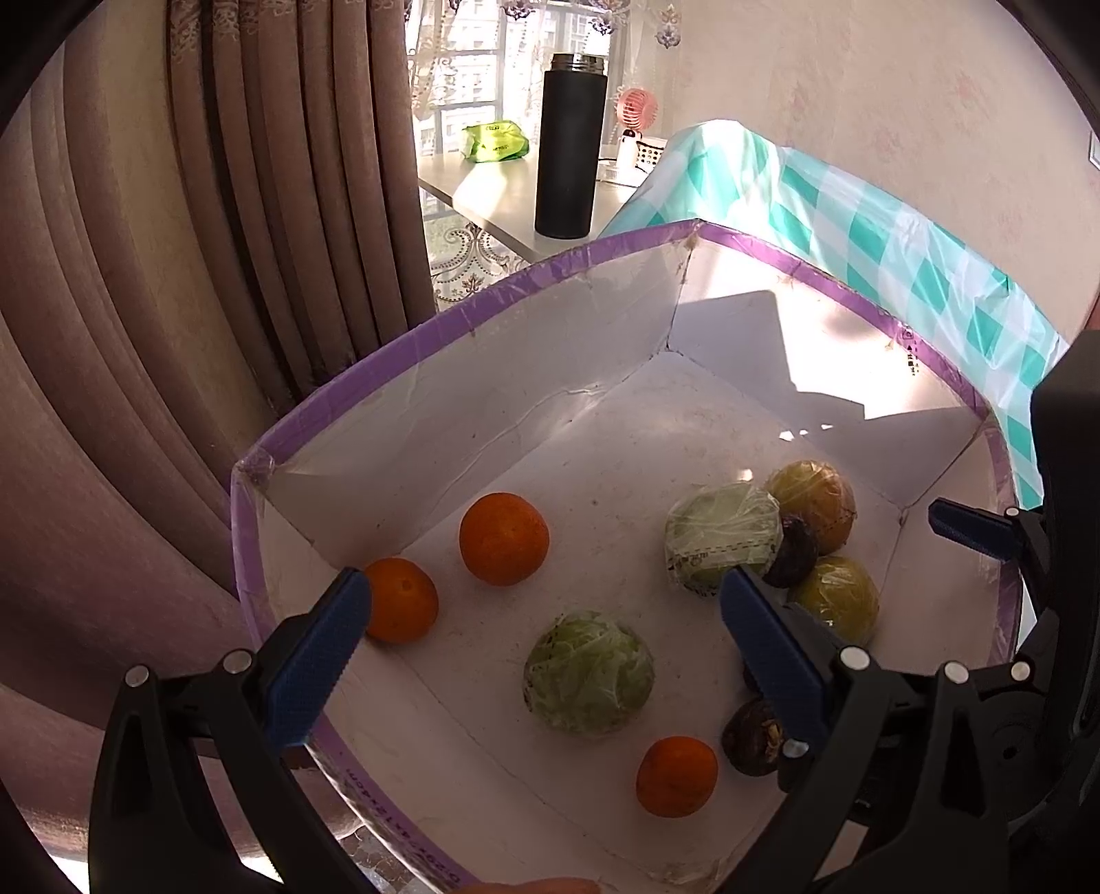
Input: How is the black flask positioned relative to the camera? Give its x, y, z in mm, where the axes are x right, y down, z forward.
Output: (23, -301, 368)
